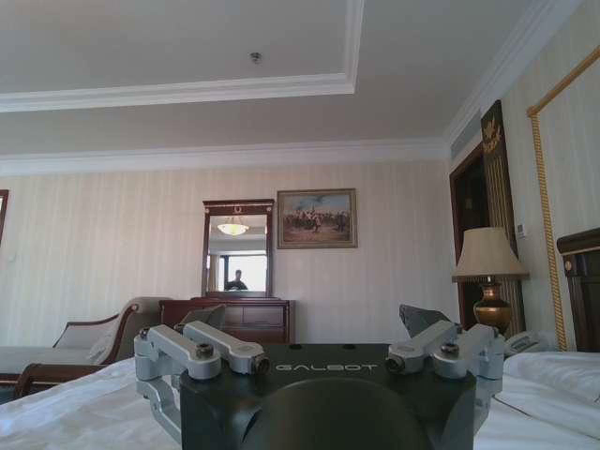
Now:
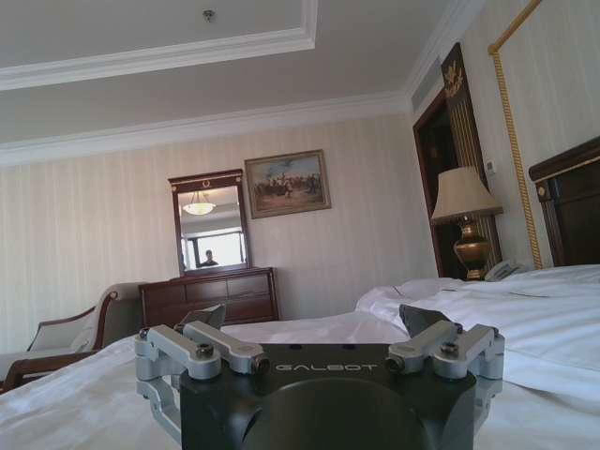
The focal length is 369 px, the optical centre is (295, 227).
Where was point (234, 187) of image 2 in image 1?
[264, 216]
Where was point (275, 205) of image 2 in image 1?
[301, 238]
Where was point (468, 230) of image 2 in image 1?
[490, 292]
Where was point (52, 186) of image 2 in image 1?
[99, 195]
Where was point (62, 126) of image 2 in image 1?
[115, 142]
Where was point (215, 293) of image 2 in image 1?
[231, 319]
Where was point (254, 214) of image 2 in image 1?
[280, 244]
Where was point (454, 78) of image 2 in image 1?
[492, 134]
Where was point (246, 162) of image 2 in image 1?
[278, 193]
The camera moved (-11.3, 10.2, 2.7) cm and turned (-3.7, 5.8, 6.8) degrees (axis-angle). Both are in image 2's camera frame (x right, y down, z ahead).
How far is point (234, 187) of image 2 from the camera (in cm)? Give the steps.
In image 1: (264, 216)
Lens distortion: small
Without the rotation = (264, 216) rotated by (3.7, -5.8, -6.8) degrees = (223, 198)
Disparity in x = 223 − 234 = -11 px
Pixels from centre = 223 − 295 = -72 px
Depth = (focal length × move right − pixels from centre × move ahead) / disparity = (369 × (-11.3) − (-72) × 2.7) / (-11) = (-4169.7 − (-194.4)) / (-11) = -3975.3 / (-11) = 361.4 cm
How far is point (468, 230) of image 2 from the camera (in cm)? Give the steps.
In image 1: (490, 292)
Lens distortion: small
Without the rotation = (490, 292) rotated by (3.7, -5.8, -6.8) degrees = (448, 245)
Disparity in x = 448 − 468 = -20 px
Pixels from centre = 448 − 295 = 153 px
Depth = (focal length × move right − pixels from centre × move ahead) / disparity = (369 × (-11.3) − 153 × 2.7) / (-20) = (-4169.7 − 413.1) / (-20) = -4582.8 / (-20) = 229.1 cm
